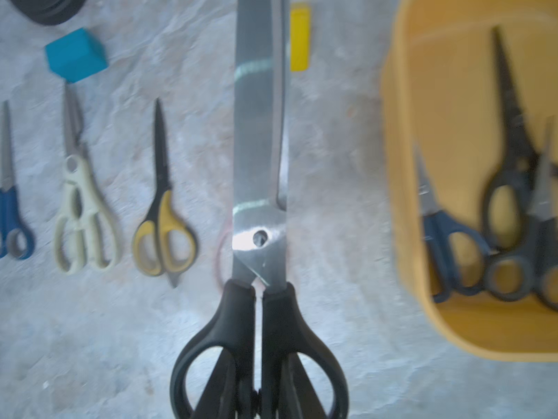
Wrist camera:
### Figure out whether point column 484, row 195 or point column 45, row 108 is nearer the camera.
point column 484, row 195

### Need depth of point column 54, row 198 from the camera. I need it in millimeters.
approximately 258 mm

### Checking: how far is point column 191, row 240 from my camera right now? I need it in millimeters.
approximately 240 mm

